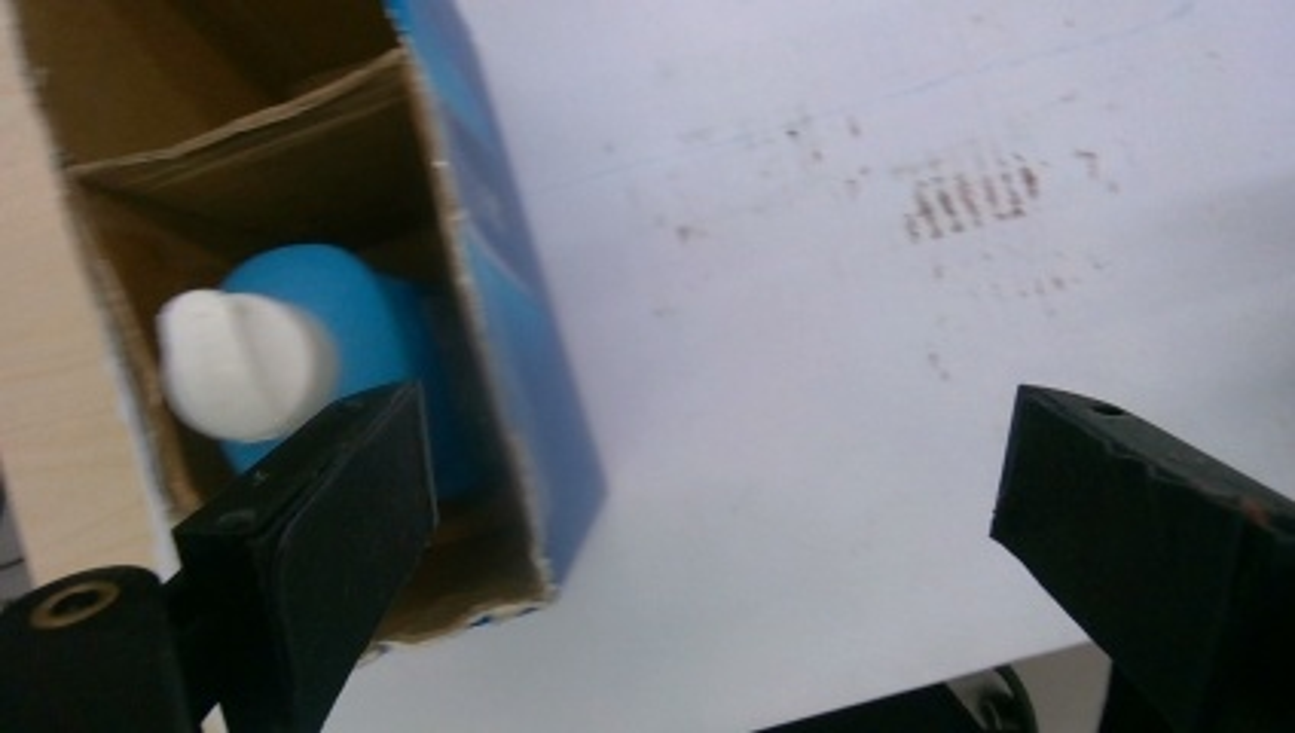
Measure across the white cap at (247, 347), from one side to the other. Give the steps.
Actual size ≈ 3.2 cm
Edges: (247, 294), (247, 441)
Size in pixels = 441 - 294 = 147 px
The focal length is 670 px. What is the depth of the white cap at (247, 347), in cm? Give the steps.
Distance = focal length × actual size / size in pixels = 670 × 3.2 / 147 = 14.6 cm
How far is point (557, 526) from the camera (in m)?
0.20
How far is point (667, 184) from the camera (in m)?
0.34
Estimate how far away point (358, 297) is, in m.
0.17
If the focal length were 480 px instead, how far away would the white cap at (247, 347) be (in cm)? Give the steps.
Distance = focal length × actual size / size in pixels = 480 × 3.2 / 147 = 10.4 cm
